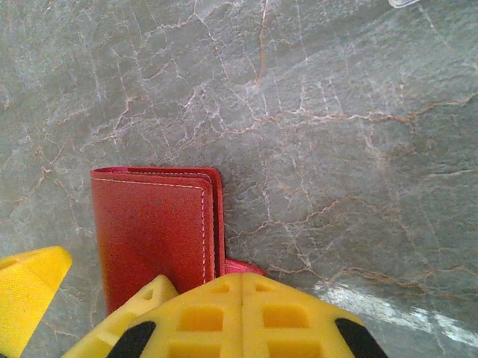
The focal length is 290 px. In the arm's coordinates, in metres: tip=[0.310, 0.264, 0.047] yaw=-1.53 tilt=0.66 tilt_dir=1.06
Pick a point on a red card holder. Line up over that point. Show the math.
Red card holder: pixel (160, 218)
Going straight down, the gripper lands at: (282, 256)
Error right in the picture ≈ -0.050 m
Error up in the picture ≈ 0.013 m
Picture right, in the arm's axes = (cos(yaw), sin(yaw)) = (cos(-1.53), sin(-1.53)) = (0.041, -0.999)
Picture up, in the arm's axes = (-sin(yaw), cos(yaw)) = (0.999, 0.041)
Move = error right * picture right + error up * picture up = -0.050 * (0.041, -0.999) + 0.013 * (0.999, 0.041) = (0.011, 0.050) m
Goal = tip + move = (0.310, 0.264) + (0.011, 0.050) = (0.321, 0.314) m
Distance to move = sqrt(0.011^2 + 0.050^2) = 0.051 m
Lined up already (within 0.02 m)? 0.051 >= 0.02, so no
